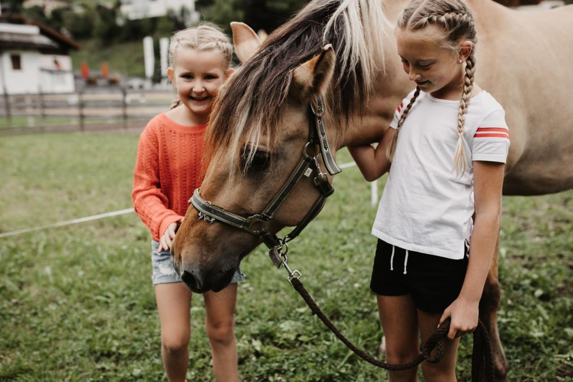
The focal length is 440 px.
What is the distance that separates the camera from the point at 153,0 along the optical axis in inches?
2251

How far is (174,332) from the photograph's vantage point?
6.43 ft

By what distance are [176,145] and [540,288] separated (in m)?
3.15

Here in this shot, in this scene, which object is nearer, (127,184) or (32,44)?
(127,184)

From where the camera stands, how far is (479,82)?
1.99 m

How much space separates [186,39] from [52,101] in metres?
18.2

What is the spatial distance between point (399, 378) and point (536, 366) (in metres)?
1.24

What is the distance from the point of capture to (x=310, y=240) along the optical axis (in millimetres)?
4570

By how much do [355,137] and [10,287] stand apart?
11.1ft

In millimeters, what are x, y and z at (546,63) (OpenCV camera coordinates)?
(1334, -655, 2260)

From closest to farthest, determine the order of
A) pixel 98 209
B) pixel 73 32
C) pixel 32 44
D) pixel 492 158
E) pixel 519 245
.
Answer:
pixel 492 158 → pixel 519 245 → pixel 98 209 → pixel 32 44 → pixel 73 32

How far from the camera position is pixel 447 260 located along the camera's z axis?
1609mm

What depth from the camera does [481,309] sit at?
2463 millimetres

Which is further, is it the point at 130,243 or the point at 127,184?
the point at 127,184

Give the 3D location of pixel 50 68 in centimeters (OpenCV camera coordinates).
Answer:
(-1622, -841, 3030)

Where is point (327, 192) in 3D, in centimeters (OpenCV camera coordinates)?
(16, 1, 174)

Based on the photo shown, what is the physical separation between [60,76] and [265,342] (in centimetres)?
3325

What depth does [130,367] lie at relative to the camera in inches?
108

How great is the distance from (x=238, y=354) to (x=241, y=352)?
36mm

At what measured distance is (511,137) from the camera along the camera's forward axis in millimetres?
2061

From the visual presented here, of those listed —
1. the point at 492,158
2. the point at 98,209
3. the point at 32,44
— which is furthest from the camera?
the point at 32,44

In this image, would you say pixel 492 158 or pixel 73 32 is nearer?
pixel 492 158

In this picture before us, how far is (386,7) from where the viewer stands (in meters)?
2.04
